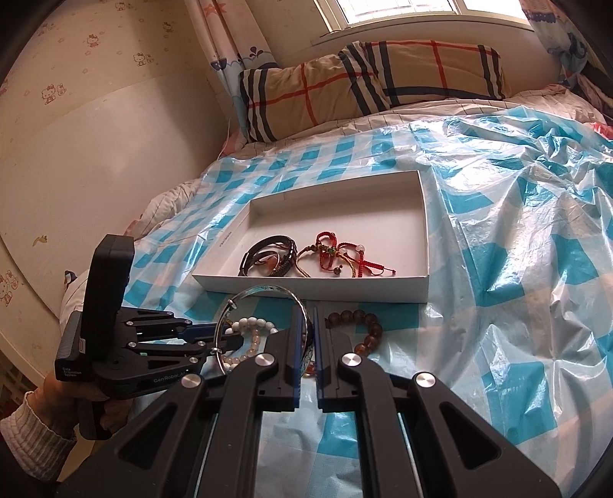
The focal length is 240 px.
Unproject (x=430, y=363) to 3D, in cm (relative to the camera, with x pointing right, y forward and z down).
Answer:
(9.0, 14.4, 7.8)

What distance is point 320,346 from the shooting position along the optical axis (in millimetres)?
88

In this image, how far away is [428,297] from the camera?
0.184 meters

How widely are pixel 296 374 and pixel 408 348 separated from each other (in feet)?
0.406

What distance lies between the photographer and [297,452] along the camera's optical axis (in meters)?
0.108

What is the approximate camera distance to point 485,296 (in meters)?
0.139

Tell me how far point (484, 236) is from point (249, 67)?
1.223m

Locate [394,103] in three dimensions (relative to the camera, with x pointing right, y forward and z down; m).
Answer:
(0.337, 0.735, -0.601)

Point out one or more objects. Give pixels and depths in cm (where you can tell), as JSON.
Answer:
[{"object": "silver bangle", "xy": [268, 289]}, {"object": "plastic sheet", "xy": [517, 249]}, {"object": "white box", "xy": [307, 287], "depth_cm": 22.2}, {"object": "wall", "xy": [96, 153]}, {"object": "plaid pillow", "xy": [364, 81], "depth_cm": 72.0}]

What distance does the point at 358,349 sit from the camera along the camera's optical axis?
174 millimetres

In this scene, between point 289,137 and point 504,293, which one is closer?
point 504,293

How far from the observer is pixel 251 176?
695 mm

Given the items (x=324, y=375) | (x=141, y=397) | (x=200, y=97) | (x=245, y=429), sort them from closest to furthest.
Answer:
(x=245, y=429), (x=324, y=375), (x=141, y=397), (x=200, y=97)

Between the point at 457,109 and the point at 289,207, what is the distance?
0.640m

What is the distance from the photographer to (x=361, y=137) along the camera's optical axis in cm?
63.4

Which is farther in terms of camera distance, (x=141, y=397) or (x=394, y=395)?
(x=141, y=397)

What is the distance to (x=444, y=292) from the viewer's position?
0.172 m

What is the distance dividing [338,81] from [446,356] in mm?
970
